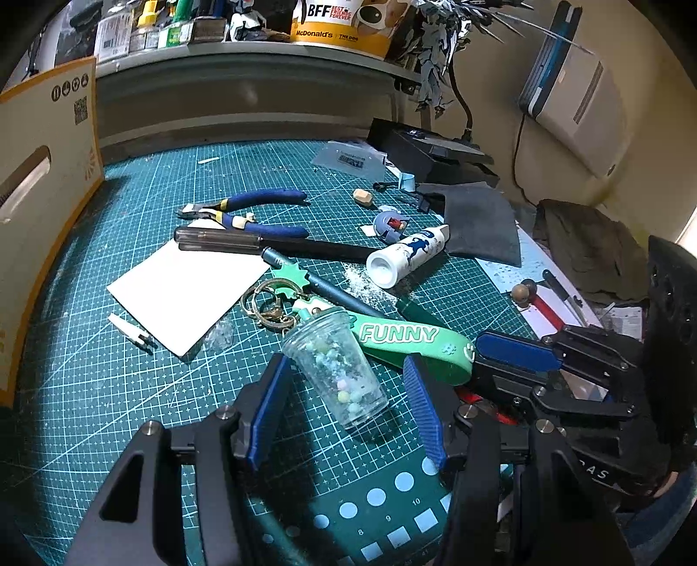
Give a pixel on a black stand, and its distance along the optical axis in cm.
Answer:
(431, 153), 28.3 cm

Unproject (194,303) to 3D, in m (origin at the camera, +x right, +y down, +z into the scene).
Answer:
(-0.088, 0.007, 0.137)

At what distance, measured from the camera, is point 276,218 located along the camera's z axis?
0.673ft

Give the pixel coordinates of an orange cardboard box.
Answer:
[39, 196]

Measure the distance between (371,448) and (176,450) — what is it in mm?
86

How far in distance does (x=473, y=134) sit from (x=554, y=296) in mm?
621

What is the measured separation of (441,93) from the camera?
11.97 inches

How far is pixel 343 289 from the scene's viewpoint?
6.83 inches

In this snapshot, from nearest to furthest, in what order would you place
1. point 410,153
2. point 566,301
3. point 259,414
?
1. point 259,414
2. point 566,301
3. point 410,153

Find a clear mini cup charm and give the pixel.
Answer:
(338,370)

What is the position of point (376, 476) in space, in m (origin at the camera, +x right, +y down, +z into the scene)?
(0.013, 0.085, 0.102)

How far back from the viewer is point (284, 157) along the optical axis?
288mm

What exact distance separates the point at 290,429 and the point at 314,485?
2.8cm

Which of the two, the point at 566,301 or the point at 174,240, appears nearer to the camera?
the point at 174,240

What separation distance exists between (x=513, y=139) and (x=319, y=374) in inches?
39.11

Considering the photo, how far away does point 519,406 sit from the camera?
0.105m

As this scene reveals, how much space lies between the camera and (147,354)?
11.1 centimetres

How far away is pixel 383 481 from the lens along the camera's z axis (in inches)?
3.99

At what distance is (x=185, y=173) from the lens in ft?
0.744

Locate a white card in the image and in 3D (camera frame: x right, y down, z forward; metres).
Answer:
(192, 288), at (-0.094, -0.003, 0.144)

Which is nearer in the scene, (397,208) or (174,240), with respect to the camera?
(174,240)

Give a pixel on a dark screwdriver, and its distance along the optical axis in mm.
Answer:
(244, 242), 168 mm
